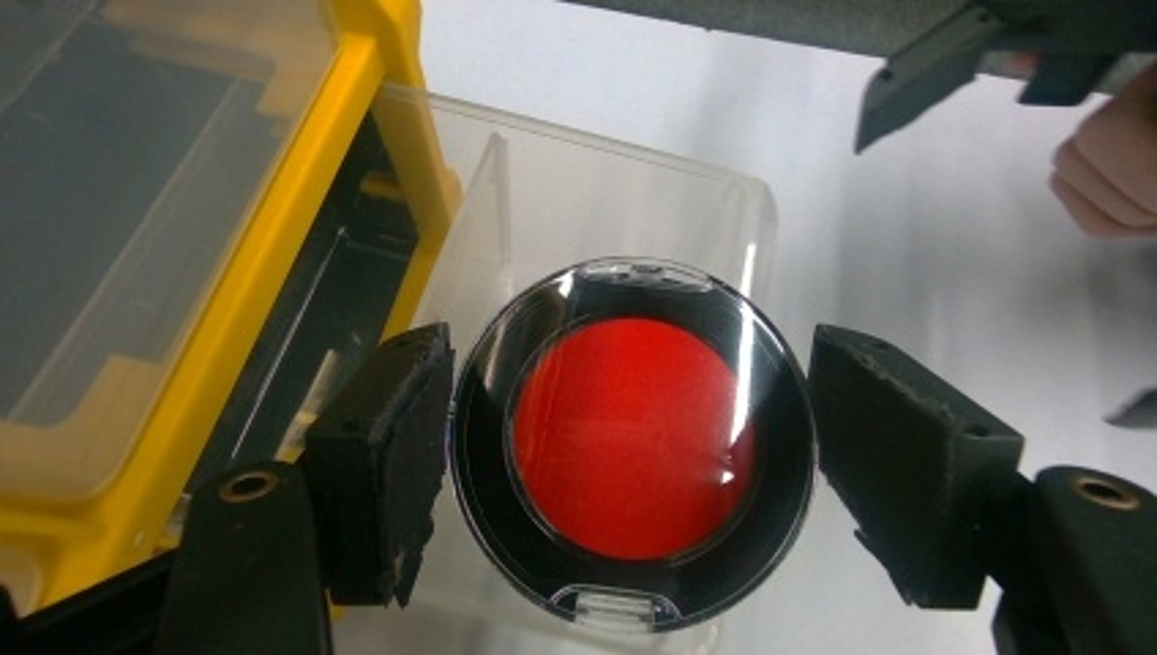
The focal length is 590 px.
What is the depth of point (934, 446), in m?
0.07
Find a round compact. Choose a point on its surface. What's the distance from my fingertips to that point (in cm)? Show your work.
Where the fingertips would meet: at (629, 367), depth ≈ 11.4 cm
Round compact: at (631, 435), depth ≈ 8.6 cm
Forward = object depth − fingertip depth = 8.6 − 11.4 = -2.8 cm
Right of the fingertips ≈ -0.2 cm
Down from the fingertips ≈ 0.8 cm
Distance = √(forward² + right² + down²) = √((-2.8)² + (-0.2)² + 0.8²) = 2.9 cm
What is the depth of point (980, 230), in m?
0.28
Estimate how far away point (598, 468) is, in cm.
8.5
